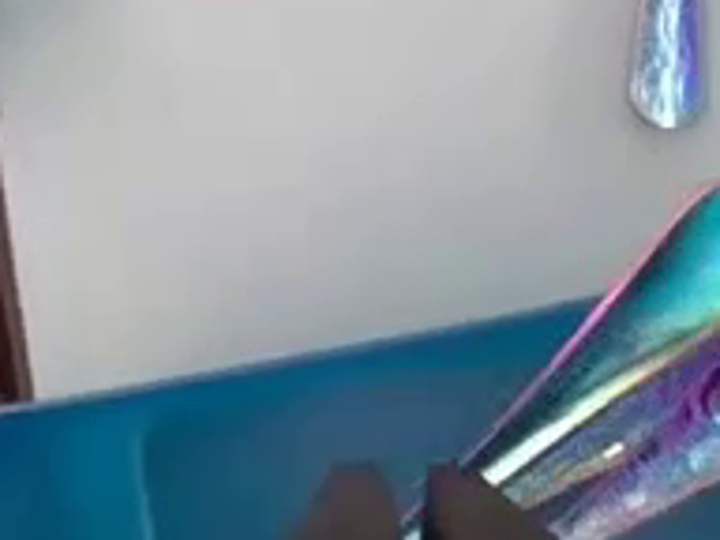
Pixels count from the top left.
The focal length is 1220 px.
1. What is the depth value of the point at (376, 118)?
Roughly 29cm.
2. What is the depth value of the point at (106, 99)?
Roughly 32cm.
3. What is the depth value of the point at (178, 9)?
Roughly 31cm.
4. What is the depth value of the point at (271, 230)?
Roughly 30cm.
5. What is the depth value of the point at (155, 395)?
Roughly 30cm.
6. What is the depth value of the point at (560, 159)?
Roughly 27cm.
